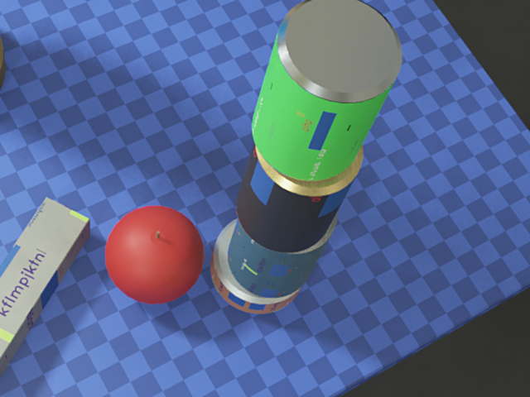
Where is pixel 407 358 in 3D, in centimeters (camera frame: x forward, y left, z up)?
(154.7, -21.9, -24.6)

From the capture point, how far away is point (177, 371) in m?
0.856

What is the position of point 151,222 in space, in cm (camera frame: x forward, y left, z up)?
(82.8, 9.3, -2.0)

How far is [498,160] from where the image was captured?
39.18 inches

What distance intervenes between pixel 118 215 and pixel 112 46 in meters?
0.180

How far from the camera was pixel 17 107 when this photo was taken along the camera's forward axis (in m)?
0.939

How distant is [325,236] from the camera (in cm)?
77.1

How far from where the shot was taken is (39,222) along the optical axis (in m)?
0.853

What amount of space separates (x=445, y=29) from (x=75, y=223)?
0.447m

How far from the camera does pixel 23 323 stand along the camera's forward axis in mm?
818

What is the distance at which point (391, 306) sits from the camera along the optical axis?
0.912 meters

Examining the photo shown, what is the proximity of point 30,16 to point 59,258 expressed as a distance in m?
0.273

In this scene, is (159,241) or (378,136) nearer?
(159,241)

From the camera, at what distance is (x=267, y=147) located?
0.647 meters

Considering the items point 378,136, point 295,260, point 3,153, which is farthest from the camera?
point 378,136

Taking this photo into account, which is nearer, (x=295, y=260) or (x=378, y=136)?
(x=295, y=260)
